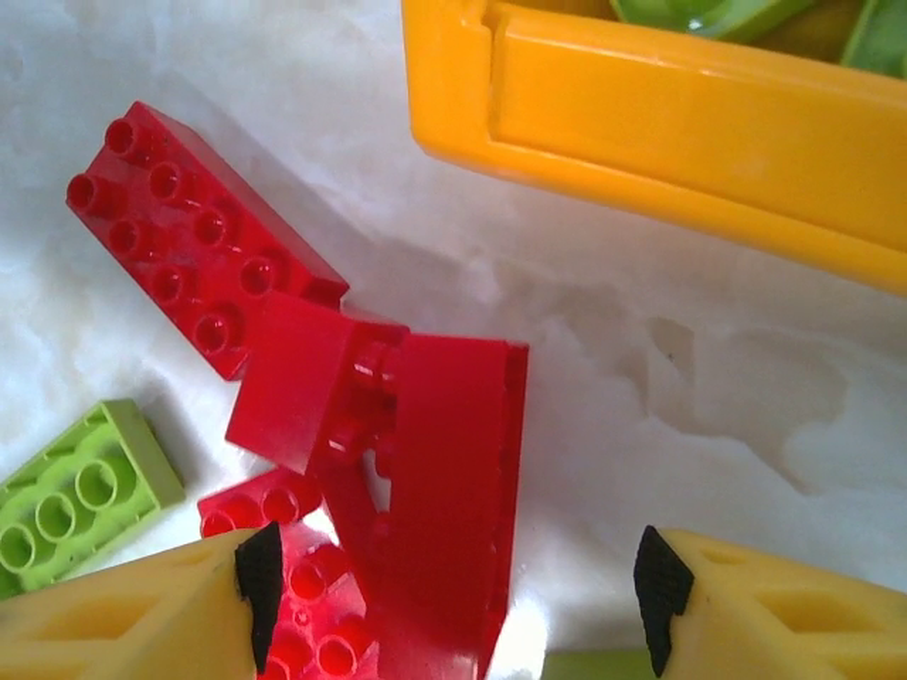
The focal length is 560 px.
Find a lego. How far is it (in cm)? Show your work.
Location: (105, 478)
Endpoints: (35, 456), (104, 552)
Span in the image = √((104 - 35)² + (552 - 456)²) = 118 px
Real span ≈ 3.2 cm
Depth = focal length × real span / span in the image = 560 × 3.2 / 118 = 15.2 cm
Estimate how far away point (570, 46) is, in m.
0.079
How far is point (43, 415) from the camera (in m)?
0.160
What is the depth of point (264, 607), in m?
0.087
